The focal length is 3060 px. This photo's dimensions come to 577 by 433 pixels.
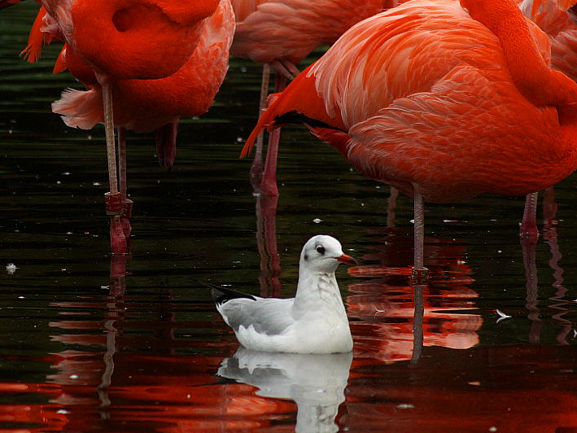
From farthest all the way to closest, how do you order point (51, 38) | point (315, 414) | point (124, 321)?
1. point (51, 38)
2. point (124, 321)
3. point (315, 414)

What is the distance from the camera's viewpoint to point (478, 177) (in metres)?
9.45

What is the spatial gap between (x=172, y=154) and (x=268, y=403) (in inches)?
228

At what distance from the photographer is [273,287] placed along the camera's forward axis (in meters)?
9.85

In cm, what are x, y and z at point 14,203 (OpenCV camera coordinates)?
(-111, -5, 1234)

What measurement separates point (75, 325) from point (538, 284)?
5.91ft

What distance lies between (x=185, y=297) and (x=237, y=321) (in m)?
0.96

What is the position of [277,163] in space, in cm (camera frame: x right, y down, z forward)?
(-5, -24, 1404)

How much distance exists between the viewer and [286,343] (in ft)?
26.8

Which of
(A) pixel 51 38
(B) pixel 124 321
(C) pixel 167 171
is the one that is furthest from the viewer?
(C) pixel 167 171

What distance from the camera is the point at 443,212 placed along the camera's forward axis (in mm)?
12299

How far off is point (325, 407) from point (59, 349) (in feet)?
3.84

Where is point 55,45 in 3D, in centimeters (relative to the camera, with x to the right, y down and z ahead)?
(-188, -138, 2469)

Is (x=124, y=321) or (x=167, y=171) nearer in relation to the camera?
(x=124, y=321)

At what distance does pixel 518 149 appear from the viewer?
9.27 m

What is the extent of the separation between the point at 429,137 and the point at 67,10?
183 cm

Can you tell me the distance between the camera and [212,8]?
10.5m

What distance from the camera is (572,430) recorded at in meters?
6.93

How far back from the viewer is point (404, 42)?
959 cm

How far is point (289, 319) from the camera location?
8.28m

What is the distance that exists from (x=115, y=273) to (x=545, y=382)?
2.66 m

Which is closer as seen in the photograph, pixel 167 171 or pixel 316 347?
pixel 316 347

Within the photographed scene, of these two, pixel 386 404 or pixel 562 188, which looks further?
pixel 562 188
